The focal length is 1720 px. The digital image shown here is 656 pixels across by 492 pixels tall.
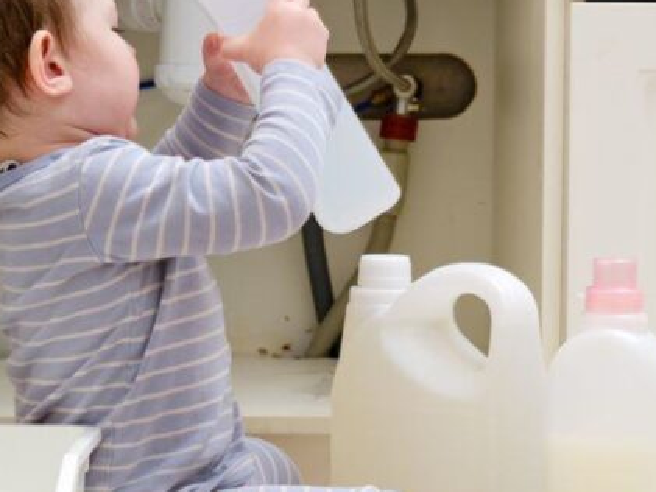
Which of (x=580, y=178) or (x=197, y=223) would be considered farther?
(x=580, y=178)

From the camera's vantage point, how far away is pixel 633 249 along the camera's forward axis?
57.8 inches

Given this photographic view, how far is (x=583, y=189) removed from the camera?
1470 millimetres

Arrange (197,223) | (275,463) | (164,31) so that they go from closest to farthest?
(197,223) < (275,463) < (164,31)

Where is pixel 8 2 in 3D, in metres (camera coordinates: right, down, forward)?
(-0.22, -0.17, 1.19)

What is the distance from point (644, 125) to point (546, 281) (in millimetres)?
159

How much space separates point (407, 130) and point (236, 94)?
0.59 metres

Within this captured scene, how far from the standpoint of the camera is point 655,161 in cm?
147

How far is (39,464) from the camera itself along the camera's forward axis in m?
1.17

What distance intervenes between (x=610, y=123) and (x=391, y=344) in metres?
0.31

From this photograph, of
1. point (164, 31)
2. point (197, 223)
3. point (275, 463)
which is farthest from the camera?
point (164, 31)

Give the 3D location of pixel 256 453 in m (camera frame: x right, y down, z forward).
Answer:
(-0.06, 0.16, 1.35)

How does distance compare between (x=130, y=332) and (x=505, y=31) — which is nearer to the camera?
(x=130, y=332)

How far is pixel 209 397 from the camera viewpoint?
4.00ft

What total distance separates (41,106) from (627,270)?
42 cm

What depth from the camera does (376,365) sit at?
4.29 feet

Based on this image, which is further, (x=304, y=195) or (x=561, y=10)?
(x=561, y=10)

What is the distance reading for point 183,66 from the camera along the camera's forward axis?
1692mm

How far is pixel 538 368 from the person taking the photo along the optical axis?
1.27m

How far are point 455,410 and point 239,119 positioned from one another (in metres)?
0.28

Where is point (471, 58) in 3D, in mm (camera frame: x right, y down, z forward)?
(164, -214, 1971)

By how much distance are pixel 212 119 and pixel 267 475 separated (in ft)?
0.93

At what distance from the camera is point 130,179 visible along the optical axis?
3.78ft
